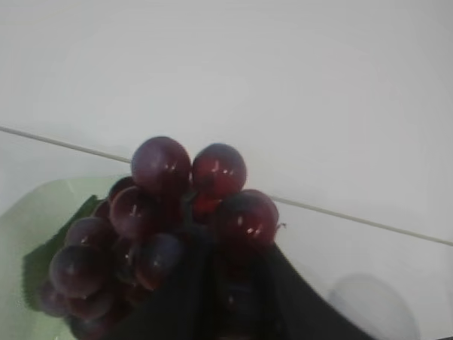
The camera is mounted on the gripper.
> Find the distance between the plate seen at (22,234) and the camera. Measure in cm.
That's 22.9 cm.
> How far sideways must you move the gripper to be aligned with the plate seen at (22,234) (cm)?
12.7 cm to the left, approximately.
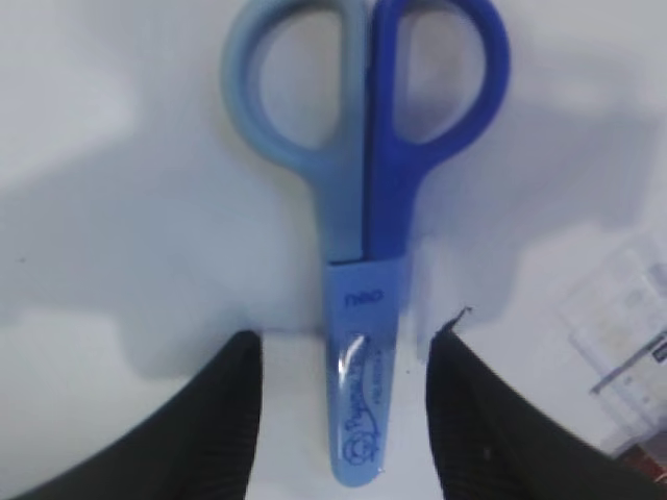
> Find the distance between the blue scissors seen at (365,208) and the camera. Measure in cm.
That's 10.6 cm.
> How far sideways must you move the gripper to be aligned with the blue scissors seen at (365,208) (cm)?
0.4 cm to the right, approximately.
